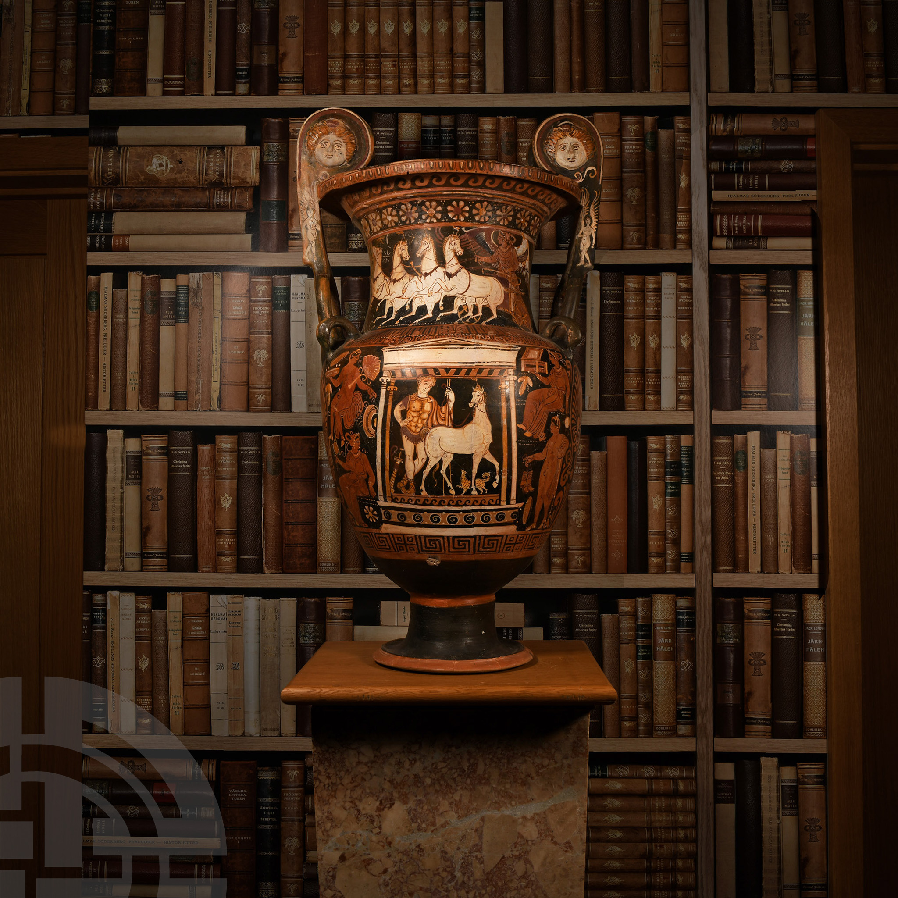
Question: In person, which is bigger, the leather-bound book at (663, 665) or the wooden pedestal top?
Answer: the wooden pedestal top

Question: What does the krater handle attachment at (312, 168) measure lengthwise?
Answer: ~33 centimetres

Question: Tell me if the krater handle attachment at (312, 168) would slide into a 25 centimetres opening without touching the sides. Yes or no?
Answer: yes

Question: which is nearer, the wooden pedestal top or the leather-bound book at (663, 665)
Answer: the wooden pedestal top

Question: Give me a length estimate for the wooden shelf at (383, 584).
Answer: ~94 centimetres

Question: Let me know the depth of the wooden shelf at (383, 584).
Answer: ~179 centimetres

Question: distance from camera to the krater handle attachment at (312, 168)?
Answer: ~155 centimetres

